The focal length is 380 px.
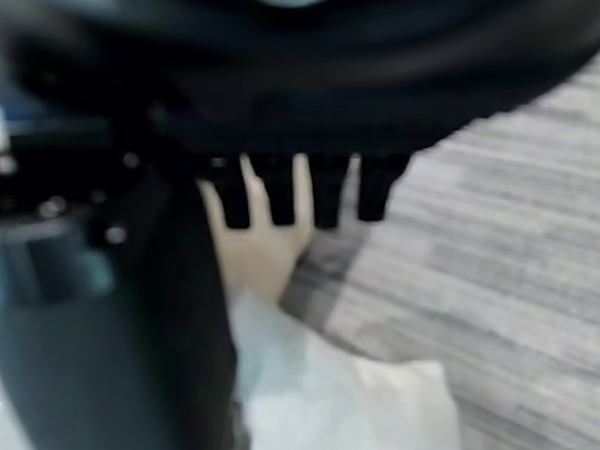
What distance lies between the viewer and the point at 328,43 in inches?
1.83

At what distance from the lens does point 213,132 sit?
0.206 feet

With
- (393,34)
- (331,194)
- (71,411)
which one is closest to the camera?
(393,34)

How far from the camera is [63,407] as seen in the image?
6.7cm

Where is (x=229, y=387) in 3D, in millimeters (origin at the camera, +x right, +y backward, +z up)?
(-17, -95, -40)

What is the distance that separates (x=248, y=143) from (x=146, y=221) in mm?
21

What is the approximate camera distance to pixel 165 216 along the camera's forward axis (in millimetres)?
67

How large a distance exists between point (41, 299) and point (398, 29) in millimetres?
57

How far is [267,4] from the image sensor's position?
0.145 feet

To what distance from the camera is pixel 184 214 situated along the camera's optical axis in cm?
7.3

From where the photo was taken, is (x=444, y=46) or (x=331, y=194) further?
(x=331, y=194)

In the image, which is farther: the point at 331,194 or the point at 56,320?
the point at 331,194

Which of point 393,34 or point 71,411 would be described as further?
point 71,411

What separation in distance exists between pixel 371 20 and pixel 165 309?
0.178 feet

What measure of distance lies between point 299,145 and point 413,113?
0.065 ft

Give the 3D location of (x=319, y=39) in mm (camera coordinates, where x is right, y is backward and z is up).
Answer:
(2, -46, 22)

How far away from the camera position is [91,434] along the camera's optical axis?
2.75 inches

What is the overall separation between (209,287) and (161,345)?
0.02m

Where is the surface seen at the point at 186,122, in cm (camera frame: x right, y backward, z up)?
(-1.8, -6.1, 1.6)

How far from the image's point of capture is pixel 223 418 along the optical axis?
3.56 inches

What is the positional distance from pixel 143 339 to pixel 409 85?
5.6cm

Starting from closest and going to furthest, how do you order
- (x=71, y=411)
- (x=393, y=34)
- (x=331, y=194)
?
(x=393, y=34) < (x=71, y=411) < (x=331, y=194)

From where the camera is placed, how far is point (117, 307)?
5.8 centimetres
